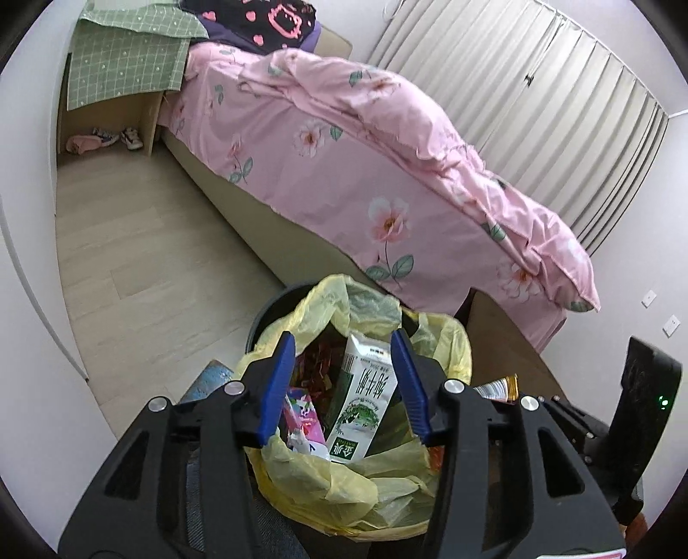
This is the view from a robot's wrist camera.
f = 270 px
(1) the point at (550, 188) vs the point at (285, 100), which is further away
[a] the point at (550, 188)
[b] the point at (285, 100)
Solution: a
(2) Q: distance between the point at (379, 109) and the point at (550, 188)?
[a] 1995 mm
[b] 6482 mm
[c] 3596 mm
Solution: a
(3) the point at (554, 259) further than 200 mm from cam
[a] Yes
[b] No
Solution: a
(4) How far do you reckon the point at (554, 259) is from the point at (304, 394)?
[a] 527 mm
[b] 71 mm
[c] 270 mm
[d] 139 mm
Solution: a
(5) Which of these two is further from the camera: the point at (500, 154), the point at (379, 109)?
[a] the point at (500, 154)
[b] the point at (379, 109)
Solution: a
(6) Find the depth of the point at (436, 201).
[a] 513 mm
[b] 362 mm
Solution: a
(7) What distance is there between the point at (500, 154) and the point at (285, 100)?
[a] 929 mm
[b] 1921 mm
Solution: b
